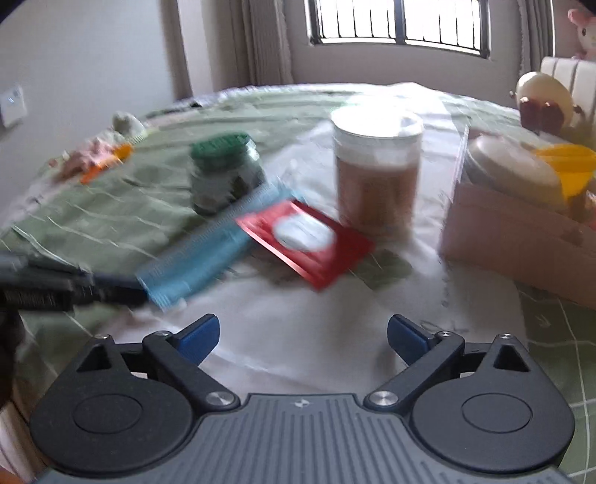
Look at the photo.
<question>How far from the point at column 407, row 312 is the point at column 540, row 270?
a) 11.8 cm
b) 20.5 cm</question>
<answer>a) 11.8 cm</answer>
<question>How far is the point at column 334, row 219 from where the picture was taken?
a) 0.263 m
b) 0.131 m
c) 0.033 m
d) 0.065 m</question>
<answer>a) 0.263 m</answer>
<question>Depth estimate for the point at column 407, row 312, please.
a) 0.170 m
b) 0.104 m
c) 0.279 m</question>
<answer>a) 0.170 m</answer>
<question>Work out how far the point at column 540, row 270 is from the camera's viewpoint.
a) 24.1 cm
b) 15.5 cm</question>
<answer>b) 15.5 cm</answer>
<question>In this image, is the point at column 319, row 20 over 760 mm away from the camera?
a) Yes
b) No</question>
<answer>a) Yes</answer>
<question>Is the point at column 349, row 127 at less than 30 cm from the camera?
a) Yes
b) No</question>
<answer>a) Yes</answer>
